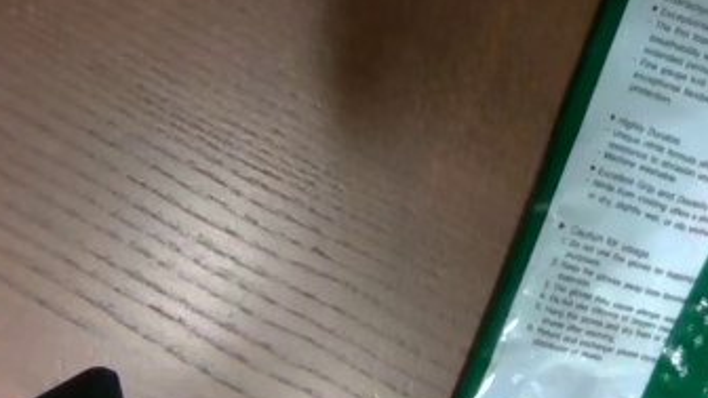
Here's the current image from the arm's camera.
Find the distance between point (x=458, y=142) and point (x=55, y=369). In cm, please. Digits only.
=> 14.1
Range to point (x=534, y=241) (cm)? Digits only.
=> 19.5
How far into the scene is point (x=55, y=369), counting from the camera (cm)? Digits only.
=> 22.1
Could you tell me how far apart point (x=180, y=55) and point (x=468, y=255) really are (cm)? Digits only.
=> 10.2
